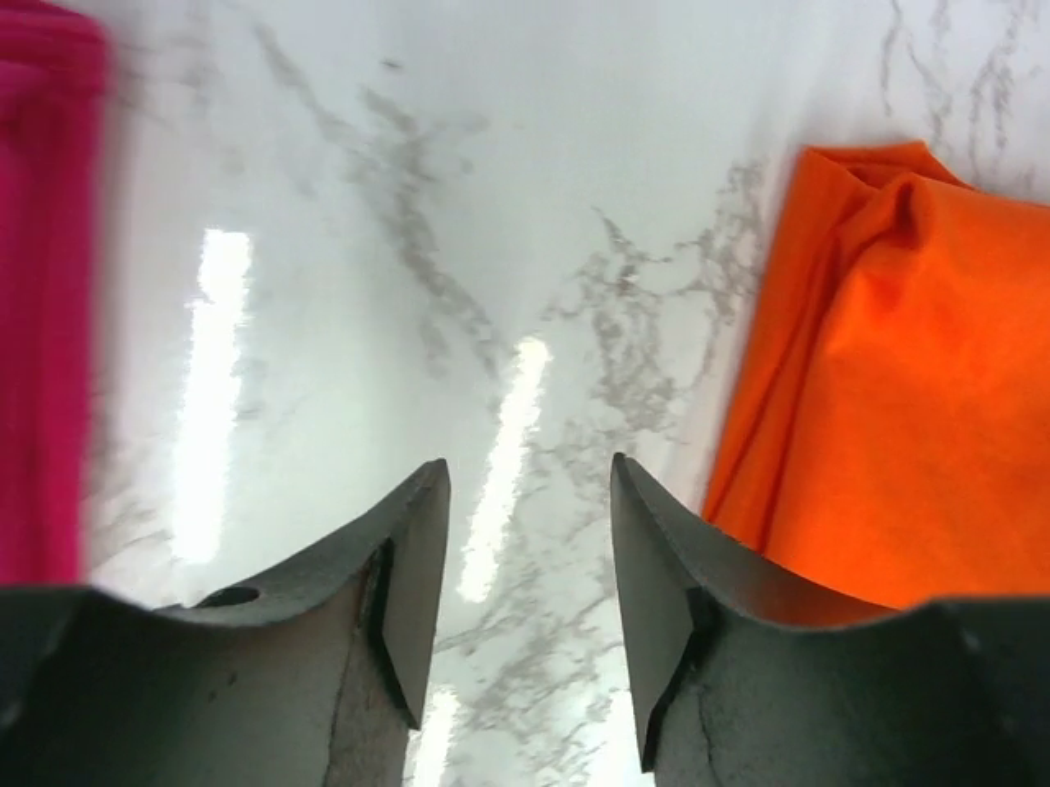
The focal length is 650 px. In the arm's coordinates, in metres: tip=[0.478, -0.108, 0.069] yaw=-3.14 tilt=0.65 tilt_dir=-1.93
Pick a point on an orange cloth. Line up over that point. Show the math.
Orange cloth: pixel (883, 459)
Going straight down, the gripper lands at: (482, 407)
Offset right in the picture ≈ 0.125 m
Offset up in the picture ≈ -0.018 m
Picture right, in the arm's axes = (cos(yaw), sin(yaw)) = (cos(-3.14), sin(-3.14)) = (-1.000, -0.002)
Picture up, in the arm's axes = (-sin(yaw), cos(yaw)) = (0.002, -1.000)
Move = offset right × picture right + offset up × picture up = 0.125 × (-1.000, -0.002) + (-0.018) × (0.002, -1.000) = (-0.125, 0.018) m
New position = tip + move = (0.478, -0.108) + (-0.125, 0.018) = (0.353, -0.090) m
Distance to move = √((-0.125)² + 0.018²) = 0.126 m
Lined up already (within 0.02 m)? 0.126 ≥ 0.02, so no
